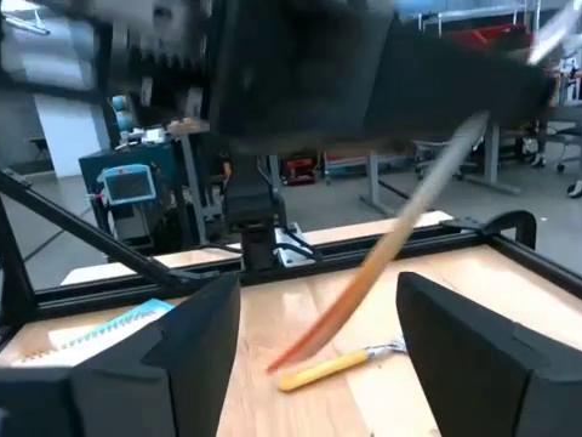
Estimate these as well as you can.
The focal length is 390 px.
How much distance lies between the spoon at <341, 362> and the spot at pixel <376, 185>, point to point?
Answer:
approximately 3.224 metres
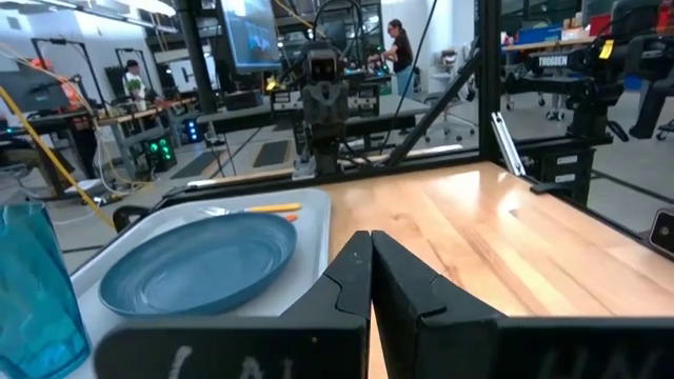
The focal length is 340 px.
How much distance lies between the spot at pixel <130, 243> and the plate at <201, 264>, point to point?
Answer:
approximately 0.174 metres
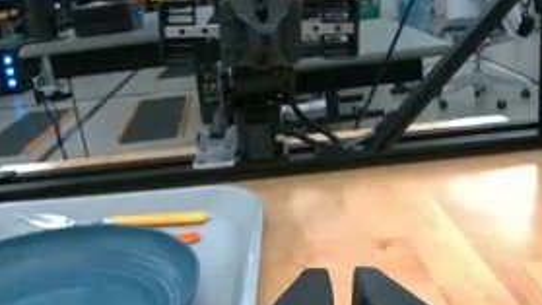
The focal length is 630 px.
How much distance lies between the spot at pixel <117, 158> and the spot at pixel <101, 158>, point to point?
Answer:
approximately 0.027 metres
